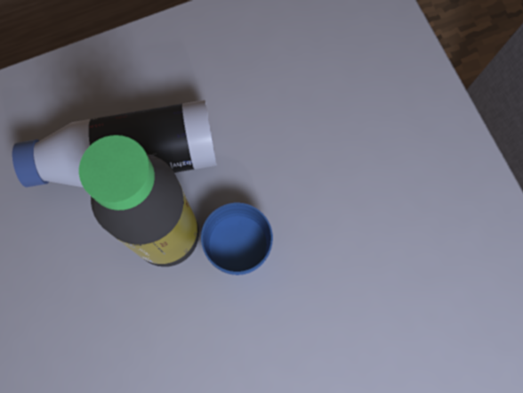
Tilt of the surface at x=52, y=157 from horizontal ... 26°
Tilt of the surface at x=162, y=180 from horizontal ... 70°
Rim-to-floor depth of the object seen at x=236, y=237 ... 1 inch
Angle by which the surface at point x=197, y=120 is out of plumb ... 89°
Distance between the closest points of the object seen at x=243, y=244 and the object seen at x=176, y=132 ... 1 inch
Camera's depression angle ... 74°
